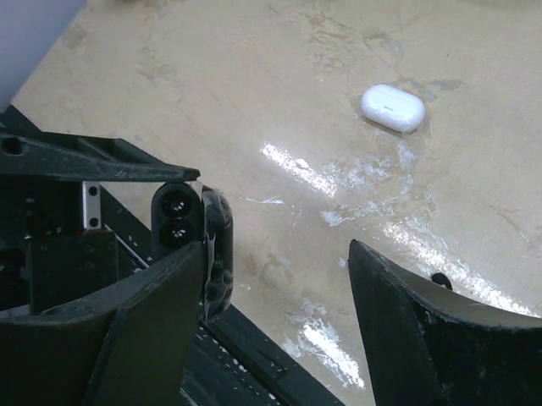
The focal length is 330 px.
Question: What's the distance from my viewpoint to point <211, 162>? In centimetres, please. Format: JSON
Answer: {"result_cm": 41.0}

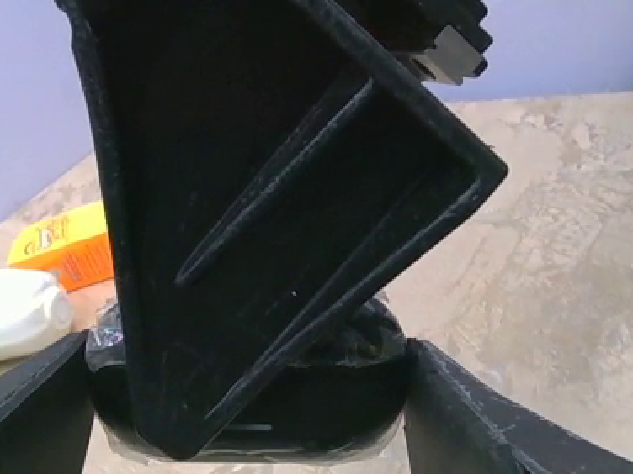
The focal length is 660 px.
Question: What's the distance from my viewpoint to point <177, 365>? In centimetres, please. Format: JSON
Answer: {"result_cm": 11.4}

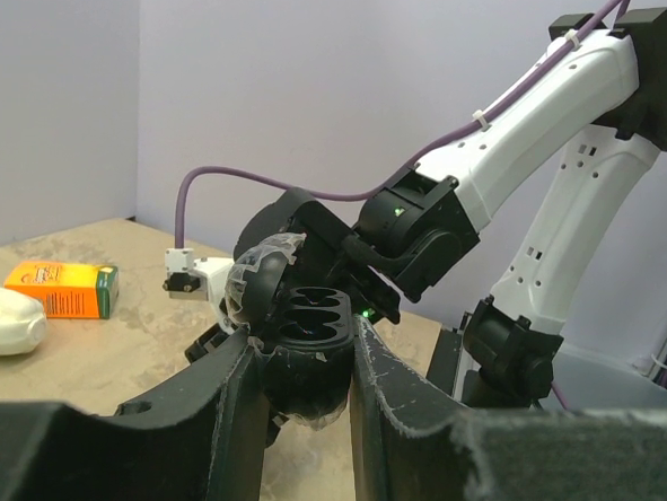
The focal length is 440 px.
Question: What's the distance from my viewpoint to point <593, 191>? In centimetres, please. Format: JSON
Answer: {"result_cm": 38.8}

